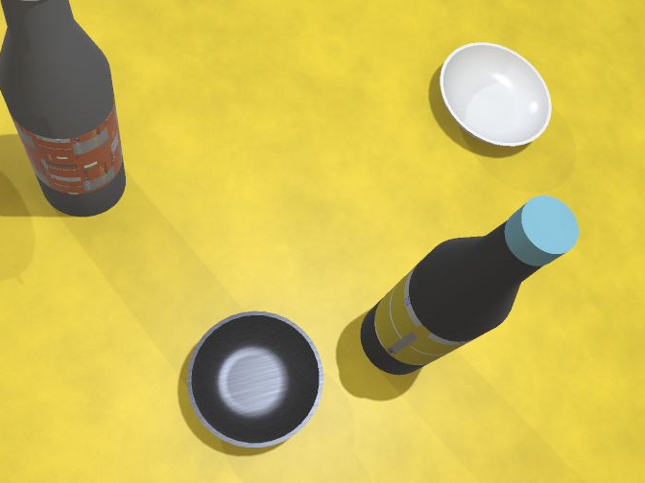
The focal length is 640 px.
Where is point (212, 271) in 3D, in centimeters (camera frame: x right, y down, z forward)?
(-8.3, 2.3, 49.6)

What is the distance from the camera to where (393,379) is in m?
0.495

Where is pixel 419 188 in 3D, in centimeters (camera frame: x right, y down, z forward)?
(8.6, -4.7, 56.3)

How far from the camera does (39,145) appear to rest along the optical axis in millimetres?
396

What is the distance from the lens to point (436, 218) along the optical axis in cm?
55.6

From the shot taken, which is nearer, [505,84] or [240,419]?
[240,419]

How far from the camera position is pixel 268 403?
1.525 ft

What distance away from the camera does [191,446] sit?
1.470ft

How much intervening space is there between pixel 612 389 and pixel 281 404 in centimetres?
28.1

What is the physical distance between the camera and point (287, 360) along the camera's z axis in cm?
47.8

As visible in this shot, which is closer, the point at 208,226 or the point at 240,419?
the point at 240,419

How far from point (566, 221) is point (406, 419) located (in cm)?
24.0

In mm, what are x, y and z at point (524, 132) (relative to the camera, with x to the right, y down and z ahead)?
(189, -102, 596)

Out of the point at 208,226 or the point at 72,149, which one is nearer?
the point at 72,149

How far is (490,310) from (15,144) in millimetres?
374

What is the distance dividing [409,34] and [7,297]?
0.421 meters

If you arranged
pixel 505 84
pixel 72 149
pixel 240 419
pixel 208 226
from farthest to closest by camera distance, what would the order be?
1. pixel 505 84
2. pixel 208 226
3. pixel 240 419
4. pixel 72 149

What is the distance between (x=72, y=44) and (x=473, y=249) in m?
0.237

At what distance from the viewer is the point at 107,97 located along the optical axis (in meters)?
0.385

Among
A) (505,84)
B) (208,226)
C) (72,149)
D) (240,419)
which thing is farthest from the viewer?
(505,84)

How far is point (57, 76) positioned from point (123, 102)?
7.44 inches

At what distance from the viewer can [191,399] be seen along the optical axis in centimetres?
43.7

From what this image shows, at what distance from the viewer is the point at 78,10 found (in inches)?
21.87
